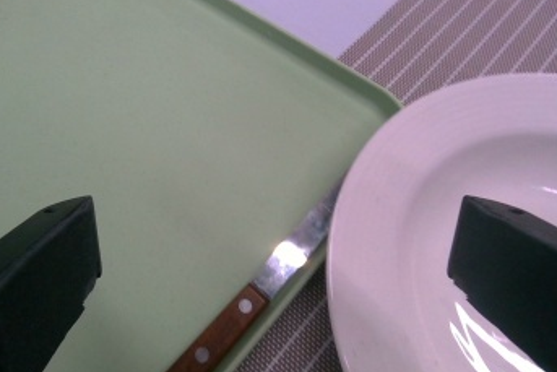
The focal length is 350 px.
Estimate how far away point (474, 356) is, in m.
0.150
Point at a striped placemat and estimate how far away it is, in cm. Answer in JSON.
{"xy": [447, 38], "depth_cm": 23.5}
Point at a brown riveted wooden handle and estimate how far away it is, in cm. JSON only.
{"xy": [203, 354], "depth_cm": 15.1}
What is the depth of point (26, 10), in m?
0.261
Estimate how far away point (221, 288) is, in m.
0.172
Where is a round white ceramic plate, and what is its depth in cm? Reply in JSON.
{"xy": [484, 142], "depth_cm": 17.0}
